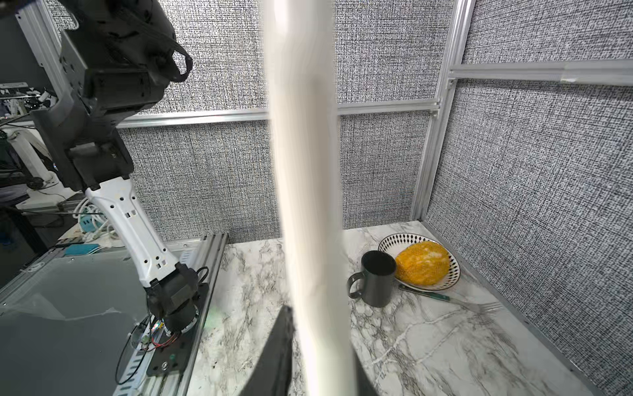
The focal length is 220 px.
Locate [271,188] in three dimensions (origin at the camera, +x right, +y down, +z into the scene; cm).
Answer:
(-12.7, -1.2, 75.6)

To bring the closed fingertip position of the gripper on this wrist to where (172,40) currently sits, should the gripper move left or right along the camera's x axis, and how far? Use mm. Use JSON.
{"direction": "left", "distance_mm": 134}

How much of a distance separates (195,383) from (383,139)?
2.487 feet

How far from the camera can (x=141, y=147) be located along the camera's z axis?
2.110 ft

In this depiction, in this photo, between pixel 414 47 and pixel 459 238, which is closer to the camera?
pixel 414 47

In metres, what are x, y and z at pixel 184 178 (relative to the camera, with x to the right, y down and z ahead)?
(-0.392, -0.042, 0.697)

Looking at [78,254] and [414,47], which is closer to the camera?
[414,47]

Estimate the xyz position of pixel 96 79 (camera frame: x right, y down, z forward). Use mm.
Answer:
(-195, -96, 202)

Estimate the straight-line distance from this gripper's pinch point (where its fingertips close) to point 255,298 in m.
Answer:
0.531

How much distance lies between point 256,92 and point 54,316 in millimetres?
720

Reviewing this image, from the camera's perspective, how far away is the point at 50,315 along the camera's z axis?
530 millimetres

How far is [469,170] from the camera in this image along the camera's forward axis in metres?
0.665

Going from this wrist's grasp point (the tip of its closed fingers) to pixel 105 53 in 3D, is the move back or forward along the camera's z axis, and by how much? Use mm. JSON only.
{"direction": "forward", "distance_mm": 111}

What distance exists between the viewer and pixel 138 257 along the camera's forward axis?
40.2 centimetres

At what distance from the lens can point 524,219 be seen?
52.6 cm

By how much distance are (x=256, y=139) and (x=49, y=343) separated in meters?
0.640

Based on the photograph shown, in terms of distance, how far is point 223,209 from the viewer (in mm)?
758

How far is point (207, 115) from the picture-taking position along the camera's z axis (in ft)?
2.025

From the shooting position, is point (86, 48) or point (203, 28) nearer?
point (86, 48)

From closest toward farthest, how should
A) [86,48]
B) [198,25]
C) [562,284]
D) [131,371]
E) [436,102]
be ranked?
[86,48] < [131,371] < [562,284] < [198,25] < [436,102]

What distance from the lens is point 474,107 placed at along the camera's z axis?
0.631 m

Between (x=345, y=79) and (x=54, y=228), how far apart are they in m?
1.245

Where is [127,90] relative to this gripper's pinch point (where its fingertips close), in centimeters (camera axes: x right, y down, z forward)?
(-18.3, -14.7, 12.7)

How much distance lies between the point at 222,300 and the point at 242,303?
2.18 inches

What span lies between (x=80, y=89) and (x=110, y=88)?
1.16 inches

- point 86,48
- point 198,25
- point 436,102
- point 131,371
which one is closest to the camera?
point 86,48

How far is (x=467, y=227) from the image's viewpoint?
687mm
